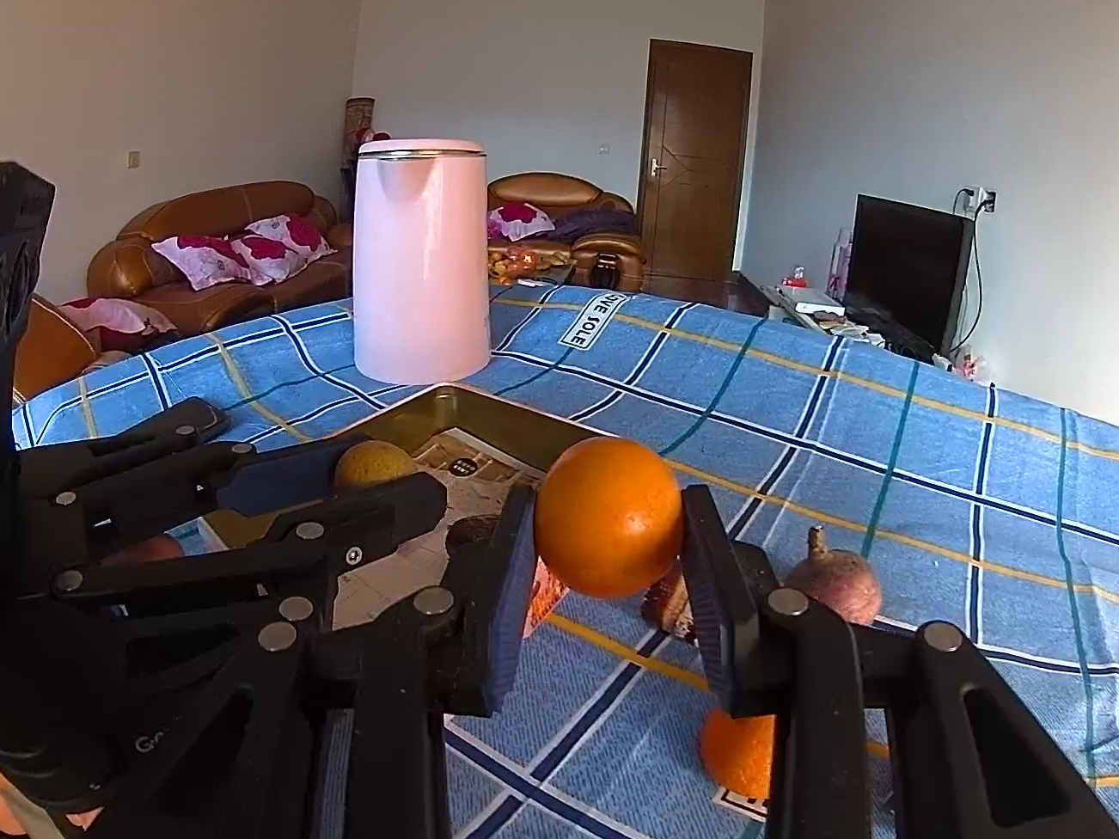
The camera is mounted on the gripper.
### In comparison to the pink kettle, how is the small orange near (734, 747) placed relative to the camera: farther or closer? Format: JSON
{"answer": "closer"}

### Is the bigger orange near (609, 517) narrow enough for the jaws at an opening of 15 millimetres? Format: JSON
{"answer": false}

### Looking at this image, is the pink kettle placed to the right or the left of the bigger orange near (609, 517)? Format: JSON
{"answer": "left"}

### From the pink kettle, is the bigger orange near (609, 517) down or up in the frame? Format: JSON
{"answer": "down"}

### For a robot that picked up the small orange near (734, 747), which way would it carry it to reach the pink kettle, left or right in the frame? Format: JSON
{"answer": "left"}

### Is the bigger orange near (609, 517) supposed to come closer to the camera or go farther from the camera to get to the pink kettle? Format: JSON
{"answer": "farther"}

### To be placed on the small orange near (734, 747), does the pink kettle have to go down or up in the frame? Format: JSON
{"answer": "down"}

